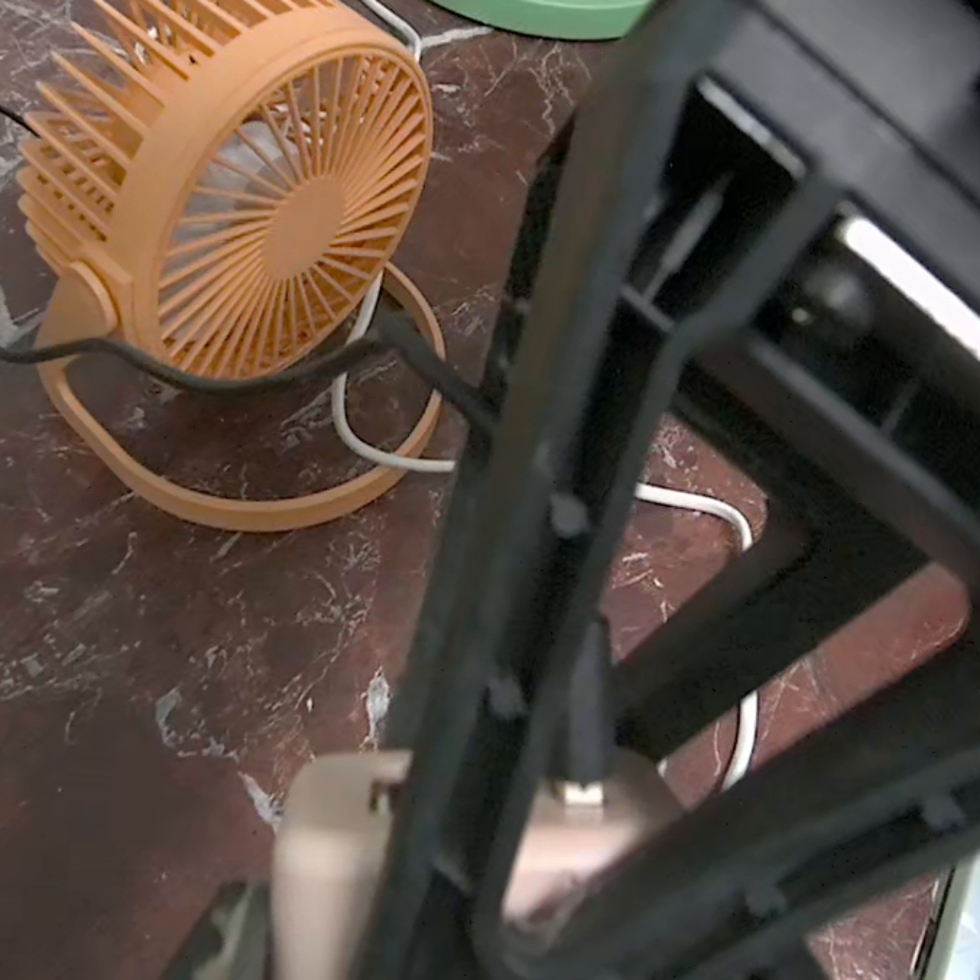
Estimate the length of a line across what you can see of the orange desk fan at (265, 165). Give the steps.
True size ~ 13.5 cm
Endpoints: (22, 176), (428, 158)
Size in the image = sqrt((428 - 22)**2 + (176 - 158)**2) = 406 px
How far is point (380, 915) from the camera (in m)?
0.076
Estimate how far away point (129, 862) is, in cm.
26.7
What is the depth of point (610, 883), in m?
0.082
